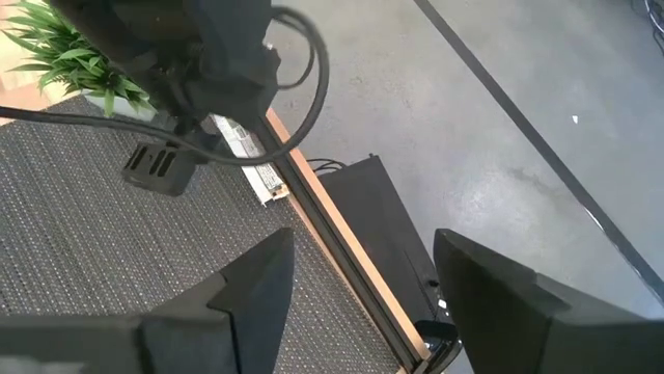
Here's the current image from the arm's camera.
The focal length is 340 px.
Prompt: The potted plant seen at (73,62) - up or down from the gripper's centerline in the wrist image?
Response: Up

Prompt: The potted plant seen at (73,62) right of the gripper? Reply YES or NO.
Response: NO

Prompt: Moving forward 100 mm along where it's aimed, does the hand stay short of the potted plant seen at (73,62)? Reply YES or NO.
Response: YES

